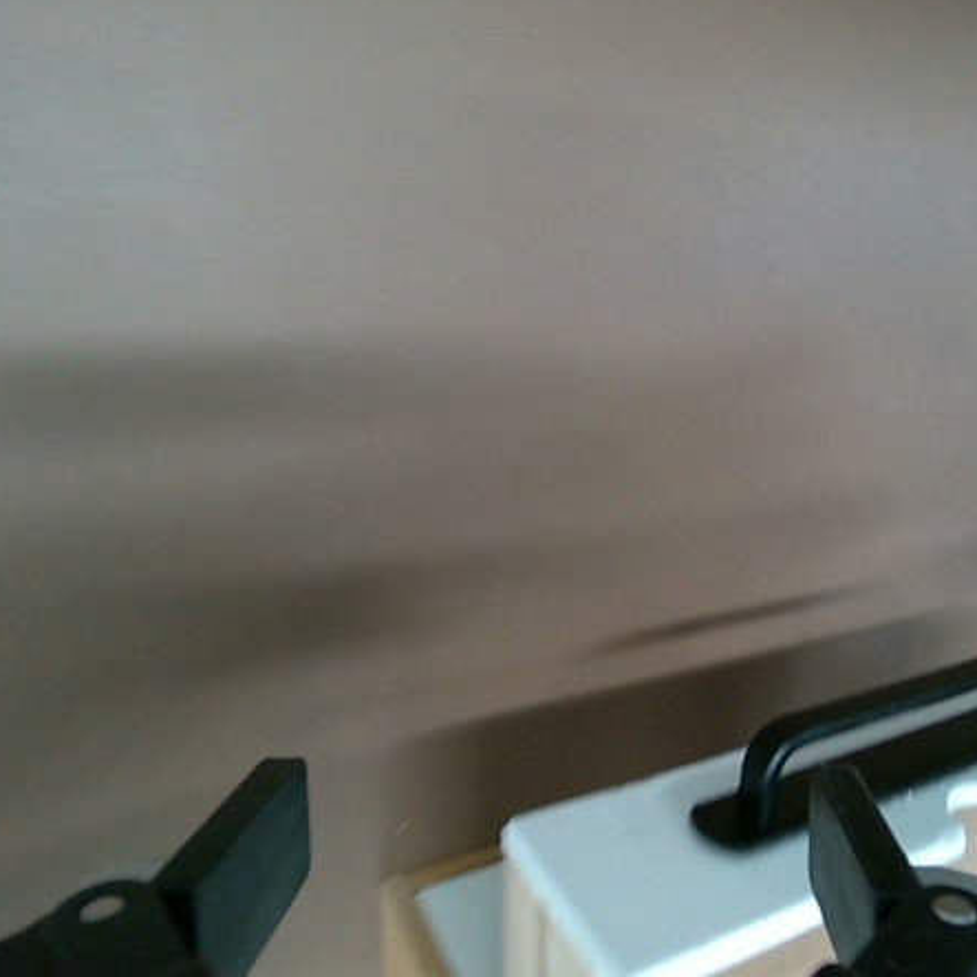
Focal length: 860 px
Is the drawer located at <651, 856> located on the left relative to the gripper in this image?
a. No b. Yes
a
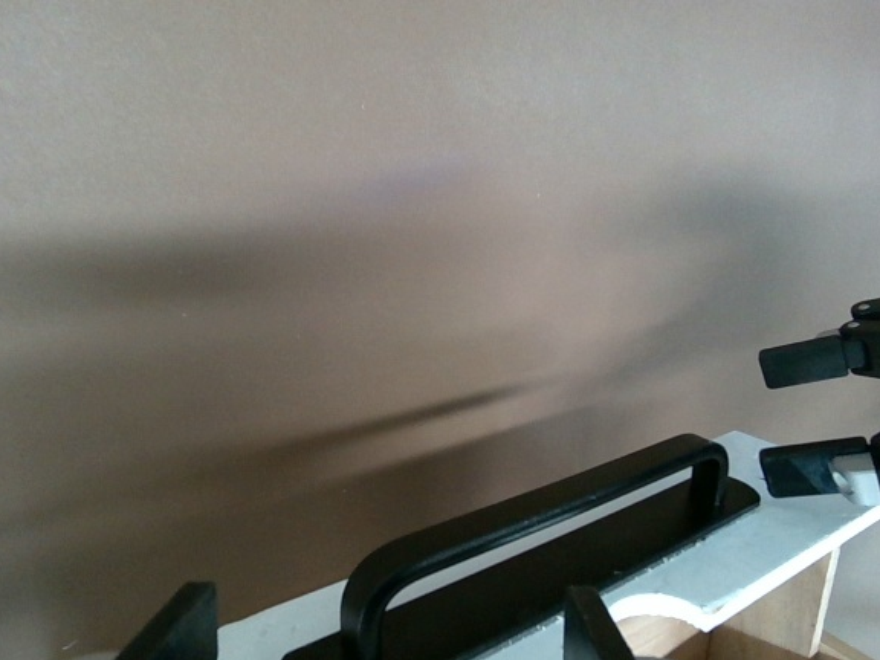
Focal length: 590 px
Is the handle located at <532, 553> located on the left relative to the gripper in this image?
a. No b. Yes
a
